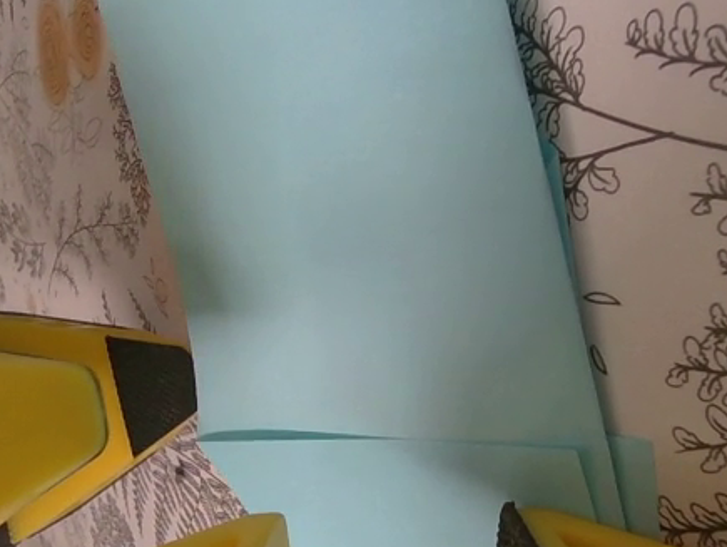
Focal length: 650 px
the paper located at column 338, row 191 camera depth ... 118 millimeters
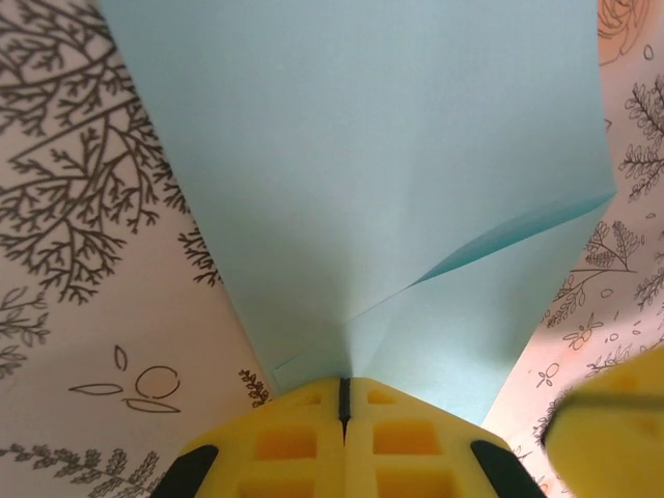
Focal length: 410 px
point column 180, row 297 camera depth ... 70 millimeters
